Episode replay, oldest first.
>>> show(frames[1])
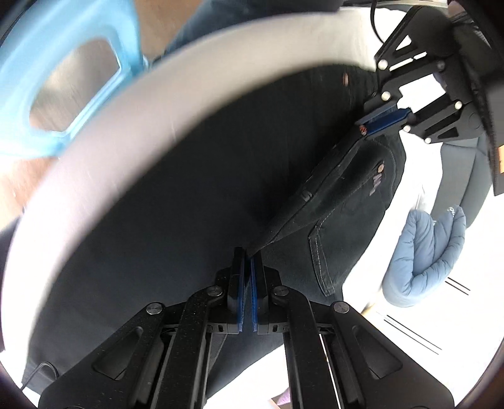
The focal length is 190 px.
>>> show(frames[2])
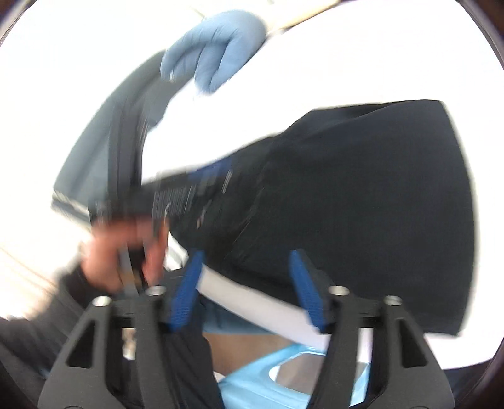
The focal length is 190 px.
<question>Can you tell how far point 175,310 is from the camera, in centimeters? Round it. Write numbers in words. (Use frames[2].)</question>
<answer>seven centimetres</answer>
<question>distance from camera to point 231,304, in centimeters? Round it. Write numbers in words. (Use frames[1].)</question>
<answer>seven centimetres</answer>
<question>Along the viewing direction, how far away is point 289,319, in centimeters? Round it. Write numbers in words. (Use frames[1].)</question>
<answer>six centimetres</answer>
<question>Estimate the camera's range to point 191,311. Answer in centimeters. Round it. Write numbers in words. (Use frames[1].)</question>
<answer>six centimetres</answer>
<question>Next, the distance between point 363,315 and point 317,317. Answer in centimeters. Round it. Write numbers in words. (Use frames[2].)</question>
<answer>two centimetres</answer>
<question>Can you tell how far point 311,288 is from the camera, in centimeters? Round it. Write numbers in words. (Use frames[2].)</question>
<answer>nine centimetres</answer>
